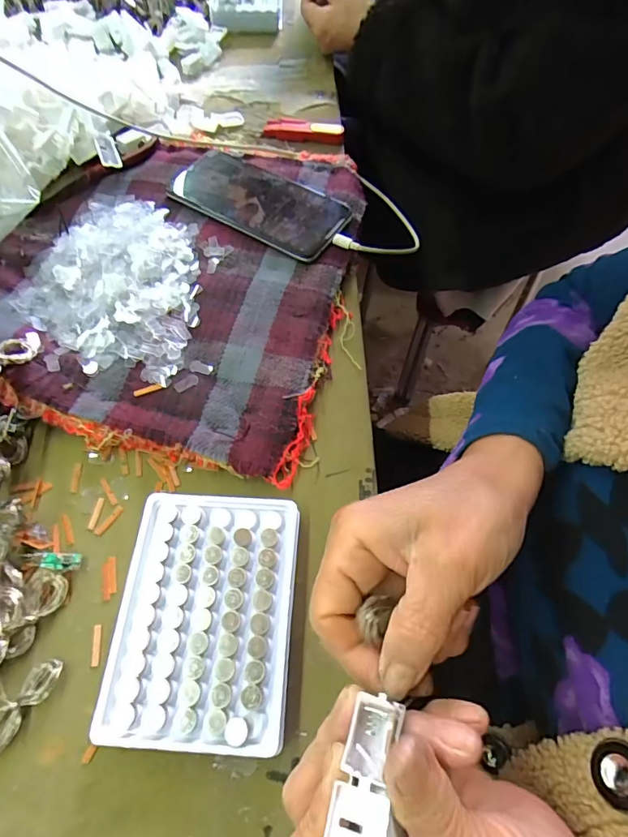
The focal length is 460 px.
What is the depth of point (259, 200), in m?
0.408
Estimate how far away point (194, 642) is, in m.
0.248
